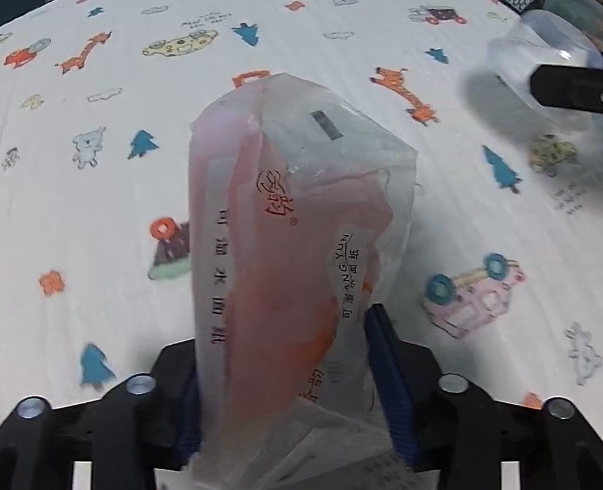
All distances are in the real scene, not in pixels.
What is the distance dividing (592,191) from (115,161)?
0.263 meters

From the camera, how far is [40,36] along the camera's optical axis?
0.749ft

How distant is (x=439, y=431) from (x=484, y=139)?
0.548ft

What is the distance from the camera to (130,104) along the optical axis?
18.8cm

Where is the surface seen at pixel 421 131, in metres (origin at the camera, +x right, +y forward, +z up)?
(0.062, 0.185, 0.058)

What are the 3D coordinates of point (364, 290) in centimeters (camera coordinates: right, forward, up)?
(1.9, 11.1, -1.4)

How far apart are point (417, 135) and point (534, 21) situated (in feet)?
0.289

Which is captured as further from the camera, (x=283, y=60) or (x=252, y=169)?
(x=283, y=60)

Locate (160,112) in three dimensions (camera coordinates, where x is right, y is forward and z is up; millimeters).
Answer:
(-75, 185, 70)

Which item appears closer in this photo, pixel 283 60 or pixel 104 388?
pixel 104 388

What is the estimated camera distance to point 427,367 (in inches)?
3.43

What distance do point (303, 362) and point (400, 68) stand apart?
0.185m

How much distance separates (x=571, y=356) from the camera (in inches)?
5.21

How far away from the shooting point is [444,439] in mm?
67

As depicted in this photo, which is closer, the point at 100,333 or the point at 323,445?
the point at 323,445

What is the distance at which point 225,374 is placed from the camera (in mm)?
90

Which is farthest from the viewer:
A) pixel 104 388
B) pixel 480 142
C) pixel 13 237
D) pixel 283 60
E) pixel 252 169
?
pixel 283 60

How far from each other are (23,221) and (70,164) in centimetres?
3.9

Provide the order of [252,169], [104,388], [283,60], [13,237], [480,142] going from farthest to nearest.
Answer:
[283,60] > [480,142] > [13,237] > [104,388] > [252,169]

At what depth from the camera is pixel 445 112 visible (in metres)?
0.193

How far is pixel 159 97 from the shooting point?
19.0cm

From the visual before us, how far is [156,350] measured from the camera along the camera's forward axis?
0.430 feet

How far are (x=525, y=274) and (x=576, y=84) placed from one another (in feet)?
0.280
